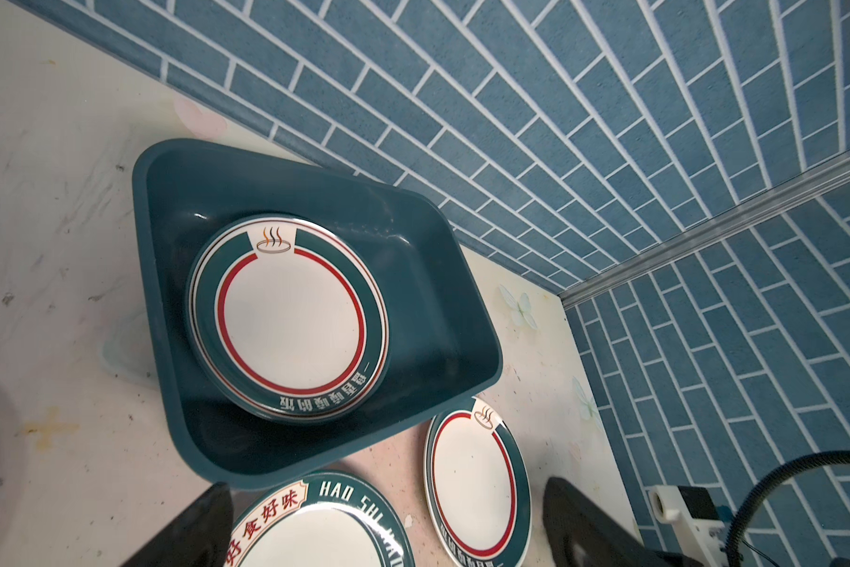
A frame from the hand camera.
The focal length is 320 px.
Query: Quick check: if the gripper pushes 11 cm straight ahead, do the fingertips go beyond the dark teal plastic bin at (199, 184)?
1. No
2. Yes
Result: 1.
Query: which way from the dark teal plastic bin at (199, 184) are the jaws in the image, right or left?
1. left
2. right
Result: 2.
Query: Horizontal position check: is the teal-rimmed plate at (476, 477) right or left of the dark teal plastic bin at (199, 184) in the image?
1. right
2. left
Result: 1.
Query: Left or right: which way does the teal-rimmed plate at (476, 477) travel to reach the matching plate at (284, 305) in this shot?
1. left
2. right
Result: 1.
Query: Down or up — which way should the gripper shift in the frame to retreat from the dark teal plastic bin at (199, 184)?
1. down
2. up
Result: 1.
Query: Advancing 13 cm: do the gripper fingertips pass the teal-rimmed plate at (476, 477)?
1. No
2. Yes
Result: 1.
Query: Which direction on screen, down or up, brings the dark teal plastic bin at (199, 184) to the teal-rimmed plate at (476, 477)?
1. up
2. down
Result: 2.
Query: Down or up in the picture: which way must the matching plate at (284, 305) go to end up at the dark teal plastic bin at (199, 184)?
1. up
2. down
Result: 1.
